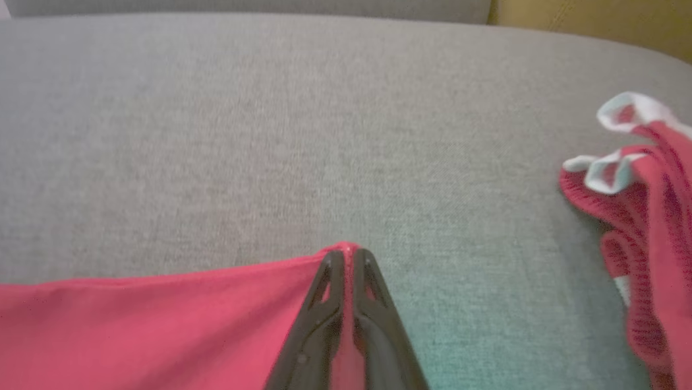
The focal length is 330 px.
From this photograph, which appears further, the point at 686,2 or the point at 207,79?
the point at 686,2

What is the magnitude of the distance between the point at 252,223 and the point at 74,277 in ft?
0.224

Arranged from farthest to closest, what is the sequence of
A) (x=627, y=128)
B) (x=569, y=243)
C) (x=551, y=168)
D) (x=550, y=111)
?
(x=550, y=111), (x=551, y=168), (x=569, y=243), (x=627, y=128)

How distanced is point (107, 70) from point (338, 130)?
0.426 feet

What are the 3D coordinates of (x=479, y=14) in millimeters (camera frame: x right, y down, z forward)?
(151, -204, 390)

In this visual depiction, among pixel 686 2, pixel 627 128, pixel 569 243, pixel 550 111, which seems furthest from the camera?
pixel 686 2

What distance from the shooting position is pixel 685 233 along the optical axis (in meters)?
0.093

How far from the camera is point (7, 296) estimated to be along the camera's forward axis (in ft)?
0.325

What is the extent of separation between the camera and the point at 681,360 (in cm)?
8.4

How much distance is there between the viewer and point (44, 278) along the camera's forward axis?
114 millimetres

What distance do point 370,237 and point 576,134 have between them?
130 millimetres

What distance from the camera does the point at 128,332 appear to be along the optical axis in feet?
0.320

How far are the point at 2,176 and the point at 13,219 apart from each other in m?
0.026

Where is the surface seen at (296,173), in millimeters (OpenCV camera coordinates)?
(-22, -9, 148)

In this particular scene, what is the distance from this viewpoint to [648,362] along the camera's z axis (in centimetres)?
10.4

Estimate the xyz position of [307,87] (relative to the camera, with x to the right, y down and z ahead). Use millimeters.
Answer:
(-21, -56, 179)

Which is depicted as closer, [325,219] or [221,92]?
[325,219]

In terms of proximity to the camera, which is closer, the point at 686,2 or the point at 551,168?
the point at 551,168

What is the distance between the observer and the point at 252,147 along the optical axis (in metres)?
0.153

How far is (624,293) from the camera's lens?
128 millimetres

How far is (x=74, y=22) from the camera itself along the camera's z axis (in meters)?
0.206

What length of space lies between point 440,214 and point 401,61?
103mm

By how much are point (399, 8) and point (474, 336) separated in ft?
1.151
